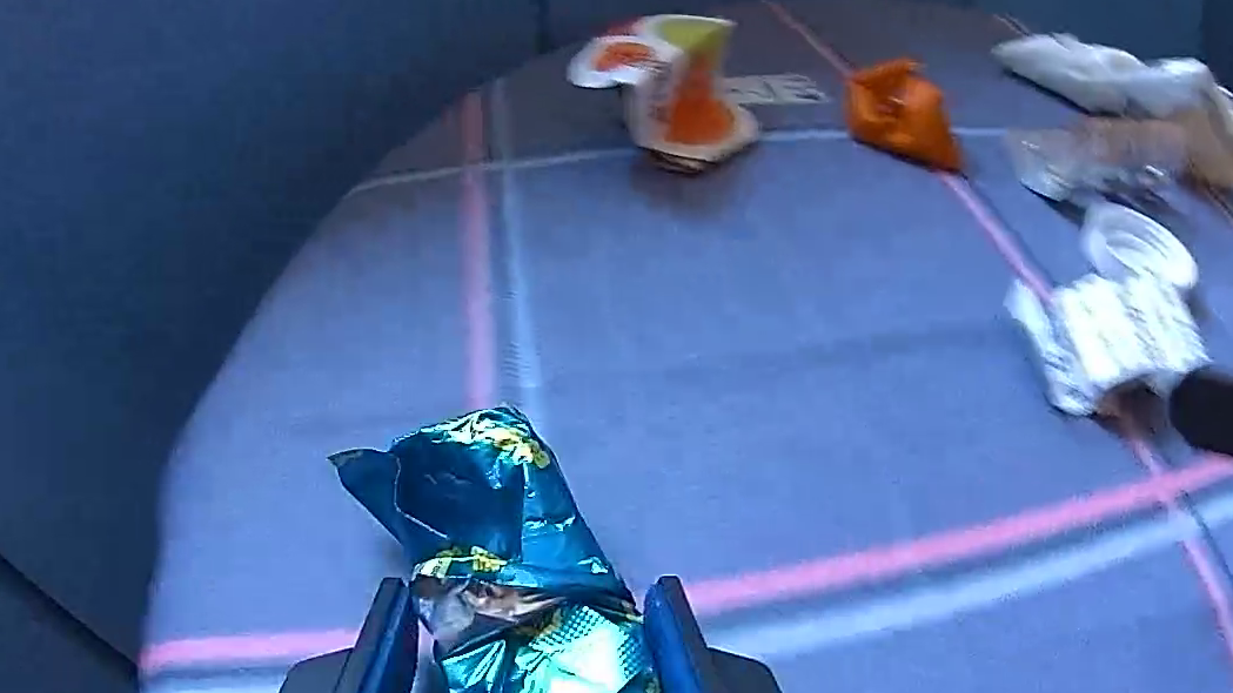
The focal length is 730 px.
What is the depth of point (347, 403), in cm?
17.2
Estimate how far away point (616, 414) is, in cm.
16.0
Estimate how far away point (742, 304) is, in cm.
17.7
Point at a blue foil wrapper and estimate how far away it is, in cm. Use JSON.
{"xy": [542, 648], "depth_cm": 10.5}
